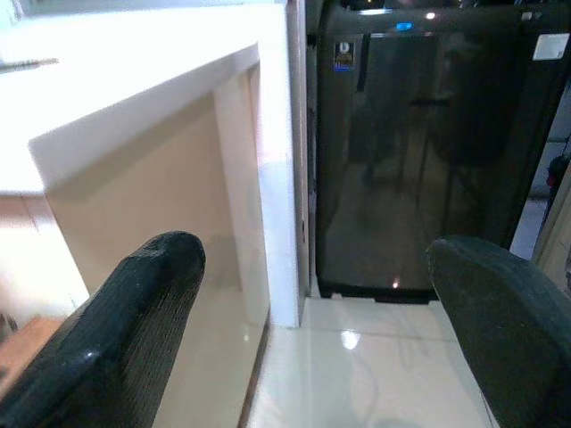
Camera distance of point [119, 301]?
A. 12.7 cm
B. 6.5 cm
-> B
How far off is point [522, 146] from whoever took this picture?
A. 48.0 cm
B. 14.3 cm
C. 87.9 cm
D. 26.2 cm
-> C
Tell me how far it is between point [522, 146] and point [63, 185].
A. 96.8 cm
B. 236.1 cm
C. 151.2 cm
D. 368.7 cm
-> A
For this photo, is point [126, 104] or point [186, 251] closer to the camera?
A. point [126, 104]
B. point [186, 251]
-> B
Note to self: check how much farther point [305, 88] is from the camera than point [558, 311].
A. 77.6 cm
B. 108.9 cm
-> A
